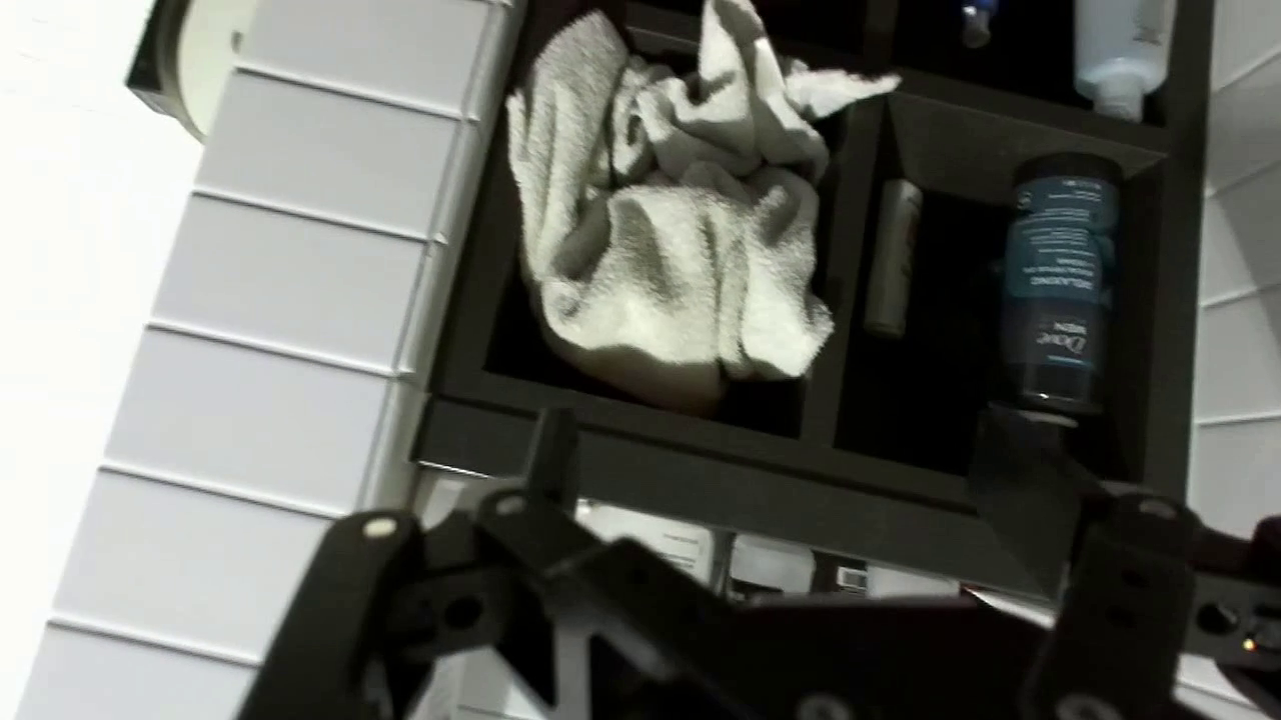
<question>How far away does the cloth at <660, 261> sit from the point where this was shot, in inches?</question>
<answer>Roughly 16.5 inches</answer>
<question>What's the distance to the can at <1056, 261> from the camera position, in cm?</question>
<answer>Roughly 47.1 centimetres</answer>
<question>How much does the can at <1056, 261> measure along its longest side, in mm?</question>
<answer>Roughly 170 millimetres</answer>
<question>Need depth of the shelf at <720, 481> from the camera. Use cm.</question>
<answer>Roughly 41.3 centimetres</answer>
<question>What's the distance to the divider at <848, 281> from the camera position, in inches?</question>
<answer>Roughly 17.5 inches</answer>
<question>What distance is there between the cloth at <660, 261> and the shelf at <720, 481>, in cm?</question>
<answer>Roughly 12.9 centimetres</answer>
